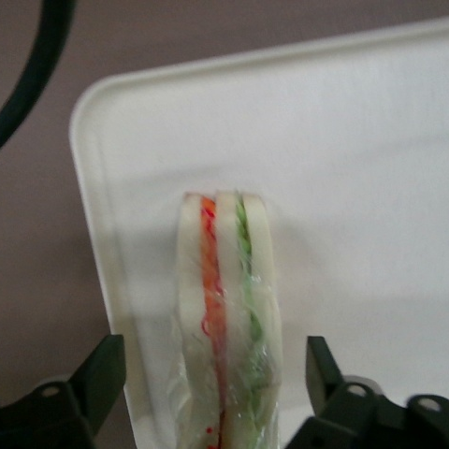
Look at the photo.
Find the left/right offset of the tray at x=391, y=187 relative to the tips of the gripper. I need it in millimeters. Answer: right by 97
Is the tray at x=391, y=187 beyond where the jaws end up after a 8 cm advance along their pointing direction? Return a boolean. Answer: False
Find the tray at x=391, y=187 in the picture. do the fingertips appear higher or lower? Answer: Lower
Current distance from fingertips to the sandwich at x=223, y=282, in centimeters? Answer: 2.9
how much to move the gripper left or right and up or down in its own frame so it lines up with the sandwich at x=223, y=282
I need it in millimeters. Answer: right by 2, up by 26
